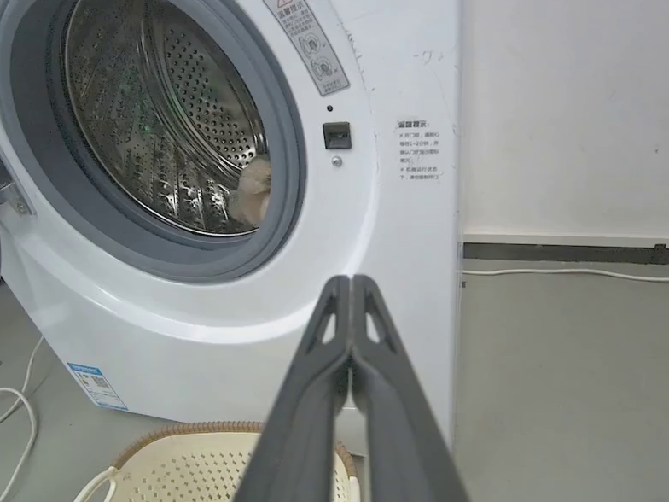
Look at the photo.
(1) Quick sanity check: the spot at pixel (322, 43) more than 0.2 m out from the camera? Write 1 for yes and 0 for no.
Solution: 1
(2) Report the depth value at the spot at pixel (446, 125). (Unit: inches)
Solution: about 11.8 in
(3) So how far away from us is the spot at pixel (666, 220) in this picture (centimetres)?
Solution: about 80.5 cm
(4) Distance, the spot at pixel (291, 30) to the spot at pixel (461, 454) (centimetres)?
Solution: about 58.2 cm
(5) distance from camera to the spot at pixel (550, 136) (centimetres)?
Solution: about 78.7 cm
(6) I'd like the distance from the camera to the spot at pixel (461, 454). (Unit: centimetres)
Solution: about 59.5 cm
